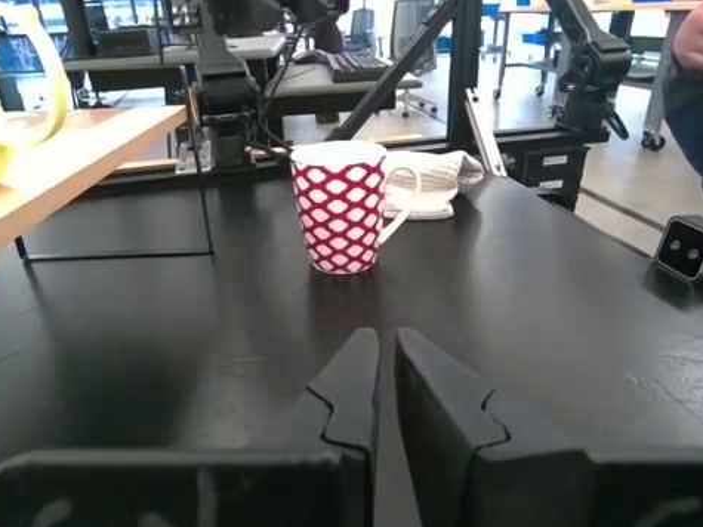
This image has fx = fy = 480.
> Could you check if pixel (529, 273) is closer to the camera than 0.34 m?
nope
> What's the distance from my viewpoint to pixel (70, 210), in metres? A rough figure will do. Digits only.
0.63
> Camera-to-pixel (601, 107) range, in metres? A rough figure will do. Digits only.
0.83
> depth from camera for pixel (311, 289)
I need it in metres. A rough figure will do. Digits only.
0.43
